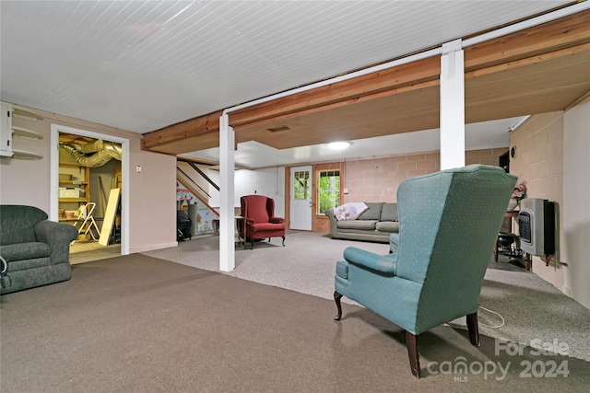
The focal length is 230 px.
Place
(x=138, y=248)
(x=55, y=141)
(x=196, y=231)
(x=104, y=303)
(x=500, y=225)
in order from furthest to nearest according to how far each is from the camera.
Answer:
(x=196, y=231) → (x=138, y=248) → (x=55, y=141) → (x=104, y=303) → (x=500, y=225)

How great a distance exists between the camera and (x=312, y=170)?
7555 mm

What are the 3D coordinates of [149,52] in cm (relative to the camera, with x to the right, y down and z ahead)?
(-125, -125, 199)

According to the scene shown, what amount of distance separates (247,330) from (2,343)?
60.6 inches

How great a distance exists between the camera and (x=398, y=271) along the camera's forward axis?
1.30 metres

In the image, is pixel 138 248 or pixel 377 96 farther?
pixel 138 248

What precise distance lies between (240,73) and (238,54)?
0.94 feet

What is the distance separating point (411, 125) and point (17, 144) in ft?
17.3

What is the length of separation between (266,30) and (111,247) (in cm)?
538

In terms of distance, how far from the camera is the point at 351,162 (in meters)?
6.99

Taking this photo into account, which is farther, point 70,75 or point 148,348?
point 70,75

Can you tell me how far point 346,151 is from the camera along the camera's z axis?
5992 mm

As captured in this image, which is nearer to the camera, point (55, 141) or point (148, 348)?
point (148, 348)

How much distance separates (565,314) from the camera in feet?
6.18

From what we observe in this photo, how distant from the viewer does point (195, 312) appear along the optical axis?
6.30 feet

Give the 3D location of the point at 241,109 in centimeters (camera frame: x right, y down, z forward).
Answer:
(-70, -116, 305)

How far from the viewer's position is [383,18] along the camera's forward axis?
1.59 meters

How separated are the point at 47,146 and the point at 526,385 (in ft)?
18.0

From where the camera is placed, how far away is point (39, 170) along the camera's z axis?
10.7 feet

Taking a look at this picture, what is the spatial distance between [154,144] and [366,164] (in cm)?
532

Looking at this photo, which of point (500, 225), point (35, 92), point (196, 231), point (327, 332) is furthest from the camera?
point (196, 231)

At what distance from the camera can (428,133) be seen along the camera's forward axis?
14.1ft

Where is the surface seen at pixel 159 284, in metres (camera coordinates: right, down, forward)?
(-1.52, 0.99, 2.59)
